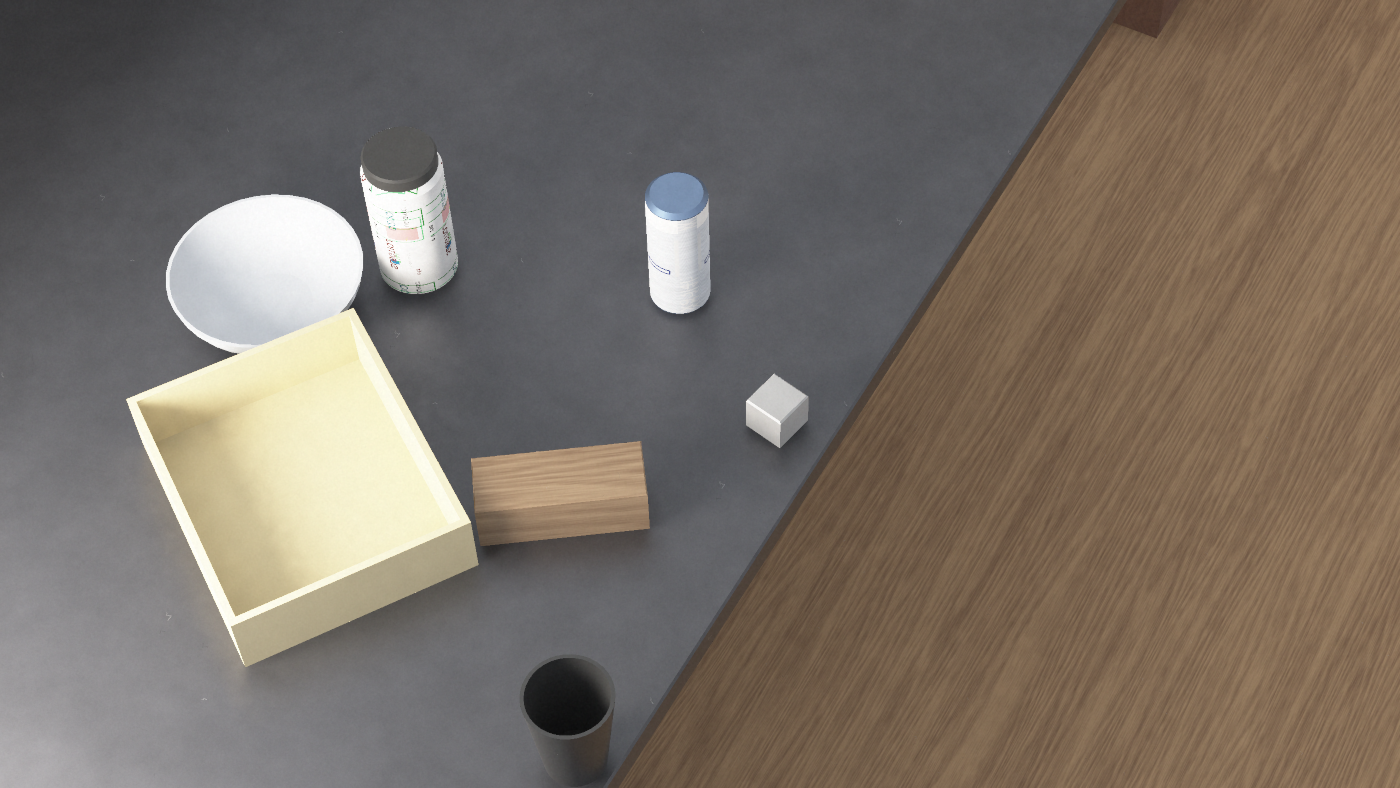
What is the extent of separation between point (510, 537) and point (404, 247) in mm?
280

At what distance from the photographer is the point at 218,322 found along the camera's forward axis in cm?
199.0

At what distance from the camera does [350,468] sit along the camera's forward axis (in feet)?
6.248

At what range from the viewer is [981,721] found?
2437mm

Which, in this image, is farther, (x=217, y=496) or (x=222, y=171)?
(x=222, y=171)

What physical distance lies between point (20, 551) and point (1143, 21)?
5.664 feet

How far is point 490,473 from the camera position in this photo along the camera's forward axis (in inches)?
72.46

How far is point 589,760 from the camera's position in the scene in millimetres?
1694

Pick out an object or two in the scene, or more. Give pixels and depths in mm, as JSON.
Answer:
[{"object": "block", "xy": [560, 493], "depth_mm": 1828}, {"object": "bin", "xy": [303, 485], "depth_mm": 1895}]

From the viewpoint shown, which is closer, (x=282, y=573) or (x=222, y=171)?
(x=282, y=573)

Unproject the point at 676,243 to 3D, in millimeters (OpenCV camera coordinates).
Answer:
(-20, -126, 1915)

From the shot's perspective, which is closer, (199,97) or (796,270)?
(796,270)

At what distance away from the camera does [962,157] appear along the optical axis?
2099 millimetres

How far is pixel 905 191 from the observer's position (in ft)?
6.810

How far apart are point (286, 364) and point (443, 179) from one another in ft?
0.671

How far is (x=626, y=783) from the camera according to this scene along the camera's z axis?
94.56 inches

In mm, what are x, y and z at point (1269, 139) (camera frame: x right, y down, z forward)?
(726, -324, 2916)

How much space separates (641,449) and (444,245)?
0.906 ft
